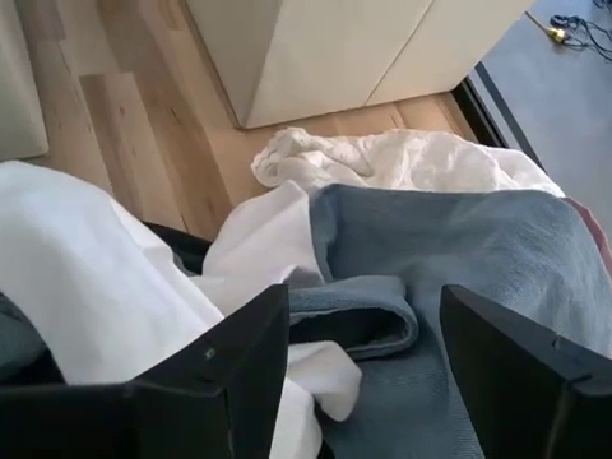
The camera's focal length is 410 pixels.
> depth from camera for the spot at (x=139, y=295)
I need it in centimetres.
14.1 cm.
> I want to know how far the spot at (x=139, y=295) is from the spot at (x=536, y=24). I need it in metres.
2.919 m.
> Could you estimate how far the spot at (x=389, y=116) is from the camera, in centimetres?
46.8 cm.
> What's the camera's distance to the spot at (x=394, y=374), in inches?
7.2 in.
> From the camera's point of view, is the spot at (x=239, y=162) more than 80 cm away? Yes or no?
No.
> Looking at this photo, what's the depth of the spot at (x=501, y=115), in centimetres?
193.2 cm.
